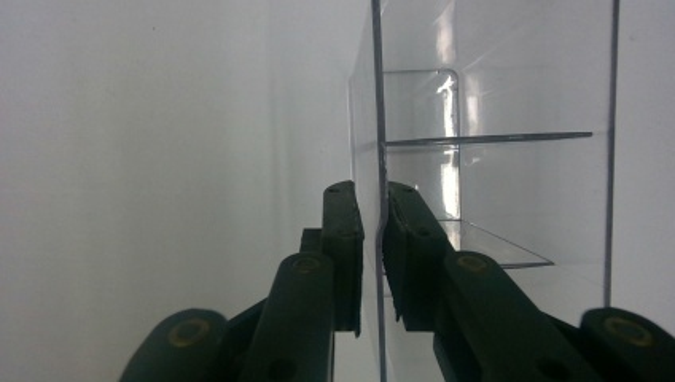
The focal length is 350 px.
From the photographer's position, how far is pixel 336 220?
0.086 m

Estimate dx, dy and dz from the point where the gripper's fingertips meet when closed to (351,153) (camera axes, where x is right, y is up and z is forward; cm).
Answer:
(-0.1, 2.6, 7.5)

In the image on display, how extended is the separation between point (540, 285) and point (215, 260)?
0.605 feet

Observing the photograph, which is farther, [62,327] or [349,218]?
[62,327]

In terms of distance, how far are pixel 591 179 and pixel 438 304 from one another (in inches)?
6.64

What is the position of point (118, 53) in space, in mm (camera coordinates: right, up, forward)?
(-115, 72, 181)

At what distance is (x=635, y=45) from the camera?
0.186m

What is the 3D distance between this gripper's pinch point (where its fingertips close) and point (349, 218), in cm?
2.6

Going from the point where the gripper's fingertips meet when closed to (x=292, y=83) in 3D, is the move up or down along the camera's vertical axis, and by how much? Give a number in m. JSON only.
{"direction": "up", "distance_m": 0.063}

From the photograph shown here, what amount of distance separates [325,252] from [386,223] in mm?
21

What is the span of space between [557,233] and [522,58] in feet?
0.324

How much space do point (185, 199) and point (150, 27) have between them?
0.092m

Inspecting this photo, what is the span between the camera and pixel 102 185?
0.187 m

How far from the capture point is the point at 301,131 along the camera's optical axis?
0.611 ft

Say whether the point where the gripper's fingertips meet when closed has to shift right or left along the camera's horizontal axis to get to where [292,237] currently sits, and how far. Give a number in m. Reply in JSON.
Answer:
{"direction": "left", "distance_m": 0.033}

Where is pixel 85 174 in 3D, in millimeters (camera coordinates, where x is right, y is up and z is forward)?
(-136, 9, 186)

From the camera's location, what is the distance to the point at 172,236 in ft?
0.623

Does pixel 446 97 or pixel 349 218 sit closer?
pixel 349 218

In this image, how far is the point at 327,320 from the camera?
0.057 metres

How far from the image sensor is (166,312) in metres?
0.194

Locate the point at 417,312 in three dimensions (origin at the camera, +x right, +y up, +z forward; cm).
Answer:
(1.9, -2.8, 7.9)

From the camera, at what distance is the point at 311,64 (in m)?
0.183

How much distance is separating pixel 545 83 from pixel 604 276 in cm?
11.5

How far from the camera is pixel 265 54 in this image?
0.182 metres

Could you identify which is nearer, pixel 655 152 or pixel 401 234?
pixel 401 234
